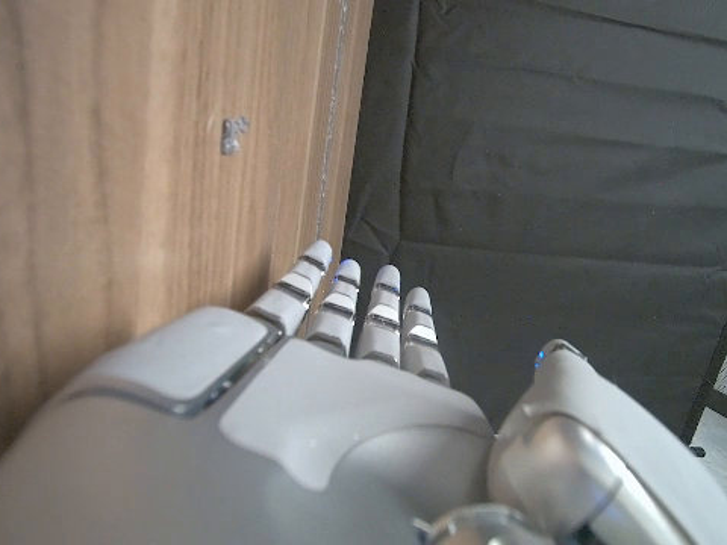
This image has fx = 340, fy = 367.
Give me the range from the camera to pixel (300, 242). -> ~281 millimeters
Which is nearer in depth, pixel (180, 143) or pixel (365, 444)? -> pixel (365, 444)
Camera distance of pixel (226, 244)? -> ~148 millimeters
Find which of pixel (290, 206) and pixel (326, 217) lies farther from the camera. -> pixel (326, 217)
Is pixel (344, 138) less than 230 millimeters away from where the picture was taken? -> no
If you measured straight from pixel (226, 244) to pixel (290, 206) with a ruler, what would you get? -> ~95 millimeters
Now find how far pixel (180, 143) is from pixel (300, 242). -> ~173 millimeters
